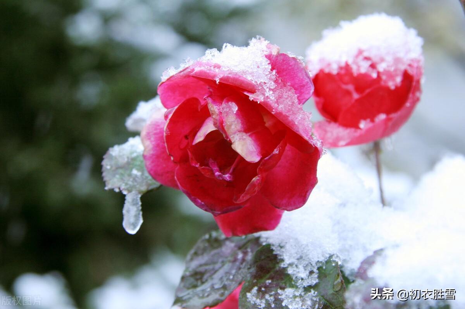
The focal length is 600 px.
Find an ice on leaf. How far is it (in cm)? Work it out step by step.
Location: (128, 178)
Edges: (124, 143), (135, 232)
Size in pixels = sqrt((135 - 124)**2 + (232 - 143)**2) = 90 px
Physical size ~ 3.7 cm
Depth = focal length * physical size / size in pixels = 600 * 3.7 / 90 = 24.7 cm
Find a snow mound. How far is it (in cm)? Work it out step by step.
Location: (369, 48)
Edges: (307, 49), (421, 47)
Size in pixels = sqrt((421 - 307)**2 + (49 - 47)**2) = 114 px
Physical size ~ 4.8 cm
Depth = focal length * physical size / size in pixels = 600 * 4.8 / 114 = 25.3 cm
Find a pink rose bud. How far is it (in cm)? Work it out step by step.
Location: (236, 135)
Edges: (223, 46), (250, 232)
Size in pixels = sqrt((250 - 223)**2 + (232 - 46)**2) = 188 px
Physical size ~ 6.6 cm
Depth = focal length * physical size / size in pixels = 600 * 6.6 / 188 = 21.1 cm
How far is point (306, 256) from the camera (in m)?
0.230
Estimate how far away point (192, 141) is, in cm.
21.5
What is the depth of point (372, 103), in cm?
25.4
